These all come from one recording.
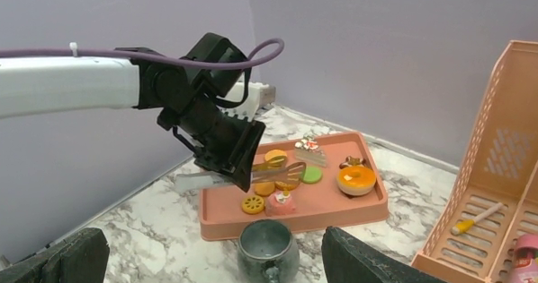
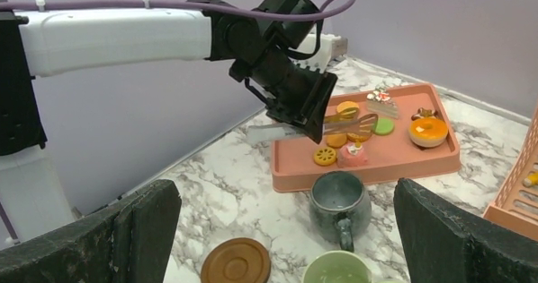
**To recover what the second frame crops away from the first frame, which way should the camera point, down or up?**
up

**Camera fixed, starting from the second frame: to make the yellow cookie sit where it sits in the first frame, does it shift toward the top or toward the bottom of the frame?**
toward the bottom

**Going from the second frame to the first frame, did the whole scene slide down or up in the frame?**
down

